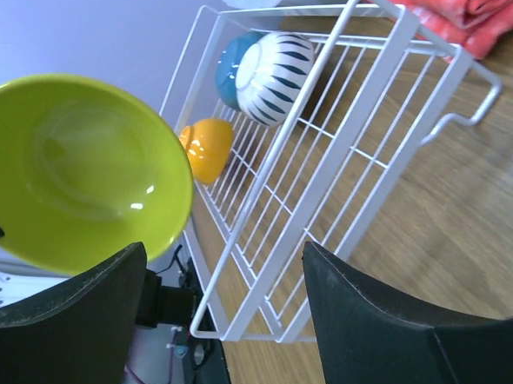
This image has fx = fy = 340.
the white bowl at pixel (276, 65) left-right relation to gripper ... right
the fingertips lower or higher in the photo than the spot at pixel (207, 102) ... lower
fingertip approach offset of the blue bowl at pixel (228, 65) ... 15 inches
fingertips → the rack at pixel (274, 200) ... 12 inches
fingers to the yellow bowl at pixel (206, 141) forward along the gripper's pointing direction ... 13 inches
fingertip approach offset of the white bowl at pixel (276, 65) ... 10 inches
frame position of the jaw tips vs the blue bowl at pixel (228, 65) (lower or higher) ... lower
